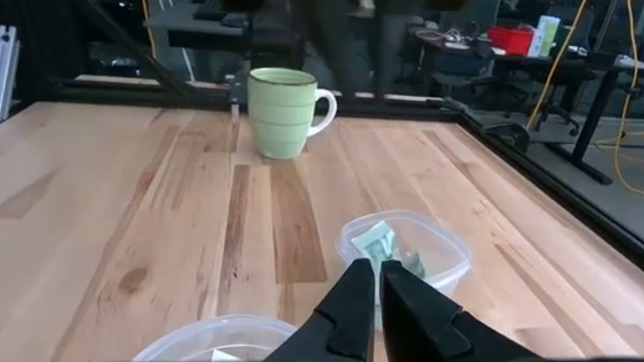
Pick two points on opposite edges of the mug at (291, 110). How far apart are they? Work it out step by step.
Physical size ≈ 12.9 cm
Edge pixels: (291, 69), (291, 158)
Size in pixels = 158 - 69 = 89 px
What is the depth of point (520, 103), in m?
3.714
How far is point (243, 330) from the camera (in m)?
0.217
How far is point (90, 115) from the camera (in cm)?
60.7
